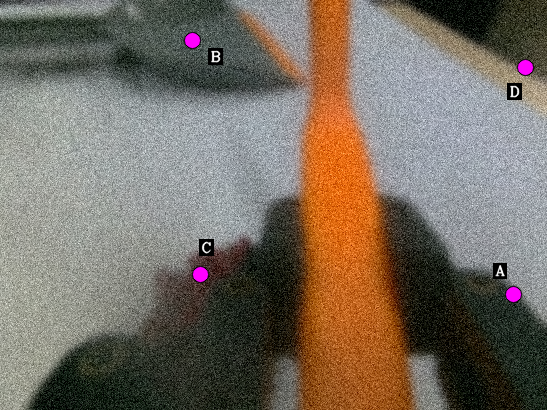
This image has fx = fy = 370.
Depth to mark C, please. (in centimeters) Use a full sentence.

Mark C lies at roughly 17.7 cm from the camera.

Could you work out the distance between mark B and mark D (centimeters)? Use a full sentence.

The vector from mark B to mark D has a length of 144.0 cm.

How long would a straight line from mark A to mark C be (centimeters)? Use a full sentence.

Going straight from mark A to mark C covers 13.9 cm.

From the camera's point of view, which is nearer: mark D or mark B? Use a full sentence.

Checking mark D against mark B, the one with less depth is mark B.

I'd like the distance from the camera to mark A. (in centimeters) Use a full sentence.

Seen from the camera, mark A lies at a depth of 6.2 cm.

